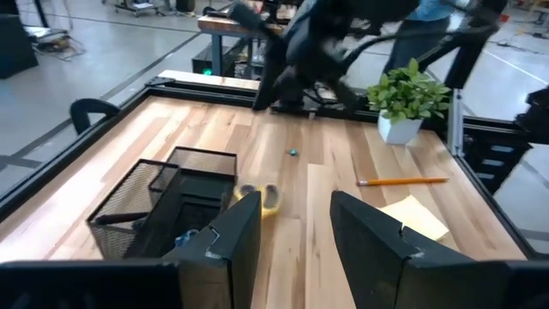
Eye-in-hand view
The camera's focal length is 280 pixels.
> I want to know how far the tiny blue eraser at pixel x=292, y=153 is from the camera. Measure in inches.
The depth is 22.0 inches.
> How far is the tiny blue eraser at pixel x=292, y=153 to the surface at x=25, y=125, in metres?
Estimated: 2.376 metres.
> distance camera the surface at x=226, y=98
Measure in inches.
The camera is 27.8 inches from the surface at x=226, y=98.
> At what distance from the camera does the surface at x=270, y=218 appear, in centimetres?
Around 41.6 centimetres.
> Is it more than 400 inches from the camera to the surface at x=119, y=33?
no
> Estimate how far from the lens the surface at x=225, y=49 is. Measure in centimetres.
Roughly 179.5 centimetres.
